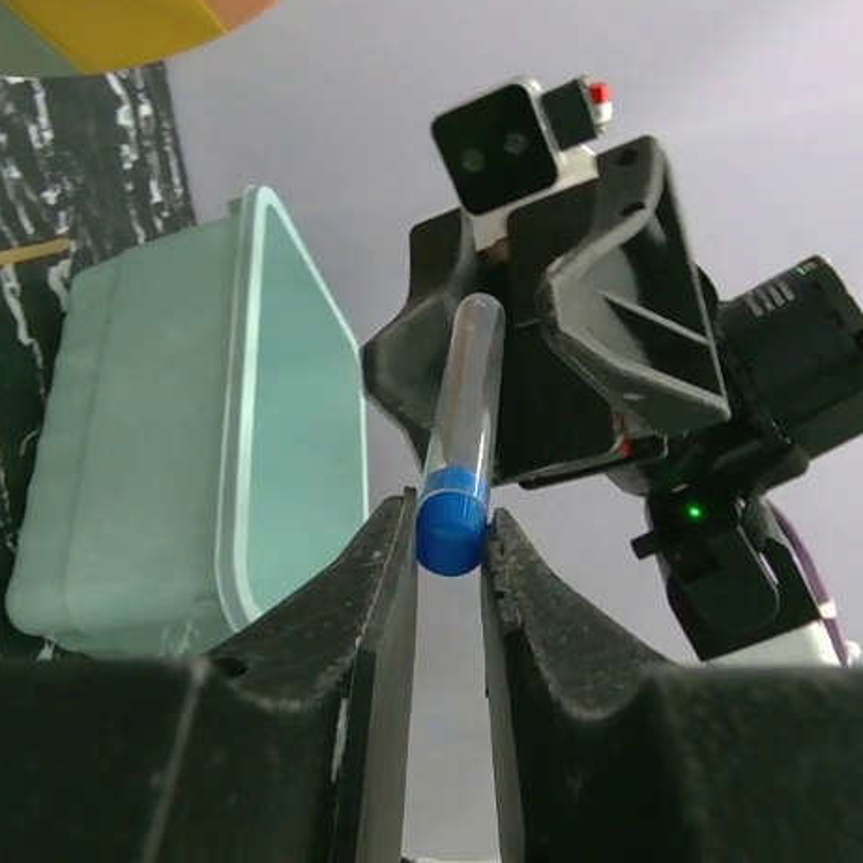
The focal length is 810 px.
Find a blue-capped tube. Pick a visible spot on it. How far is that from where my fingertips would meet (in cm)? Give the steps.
Where the fingertips would meet: pixel (446, 518), depth ≈ 14.9 cm
Blue-capped tube: pixel (453, 502), depth ≈ 13.7 cm
Forward = object depth - fingertip depth = 13.7 - 14.9 = -1.2 cm
Right of the fingertips ≈ 0.1 cm
Down from the fingertips ≈ -0.4 cm
Straight-line distance = √(forward² + right² + down²) = √((-1.2)² + 0.1² + (-0.4)²) = 1.3 cm
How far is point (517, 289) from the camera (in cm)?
28.1
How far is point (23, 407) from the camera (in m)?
0.463
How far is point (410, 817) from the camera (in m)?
0.828
